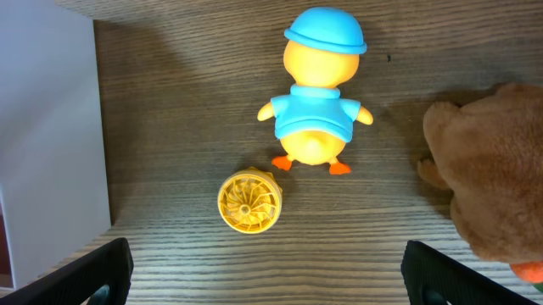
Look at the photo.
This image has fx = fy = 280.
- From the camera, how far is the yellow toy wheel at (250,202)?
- around 0.217 m
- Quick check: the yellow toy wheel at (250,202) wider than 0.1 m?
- no
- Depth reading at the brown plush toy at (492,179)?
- around 0.150 m
